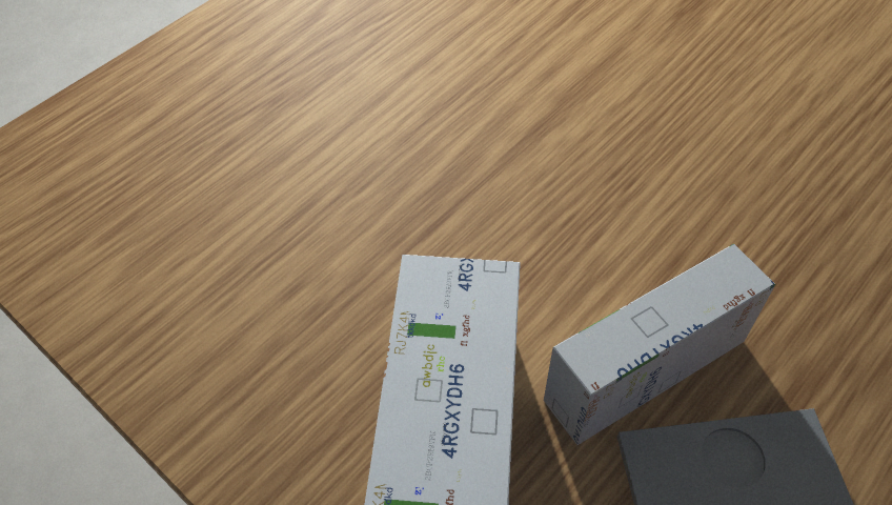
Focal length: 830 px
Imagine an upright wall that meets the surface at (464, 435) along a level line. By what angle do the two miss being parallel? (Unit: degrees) 90
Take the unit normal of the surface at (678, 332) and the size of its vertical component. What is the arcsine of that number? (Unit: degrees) 89
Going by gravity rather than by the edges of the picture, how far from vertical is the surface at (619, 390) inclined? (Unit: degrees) 0
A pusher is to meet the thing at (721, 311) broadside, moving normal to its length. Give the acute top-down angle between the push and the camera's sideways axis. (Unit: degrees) 60
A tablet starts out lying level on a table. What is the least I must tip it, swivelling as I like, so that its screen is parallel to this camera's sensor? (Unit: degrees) 36
